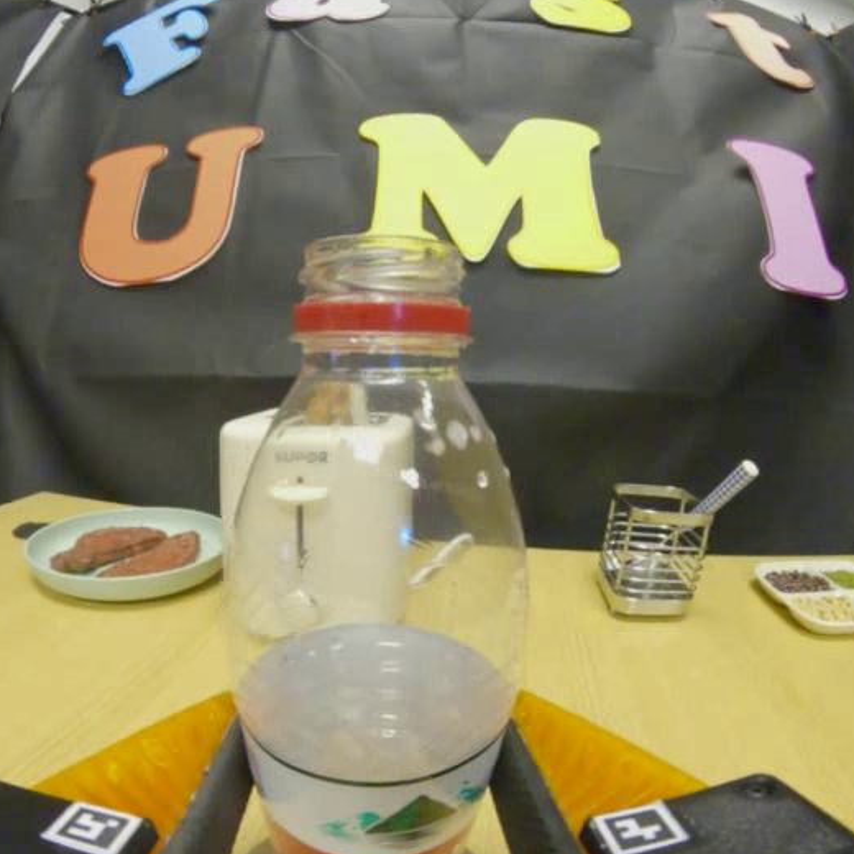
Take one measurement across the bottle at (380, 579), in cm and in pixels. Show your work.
Physical span ≈ 5.9 cm
Opposite edges: (225, 579), (526, 579)
Span in the image = 526 - 225 = 301 px
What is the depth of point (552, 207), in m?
0.566
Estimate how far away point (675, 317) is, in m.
0.554
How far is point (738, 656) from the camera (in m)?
0.311
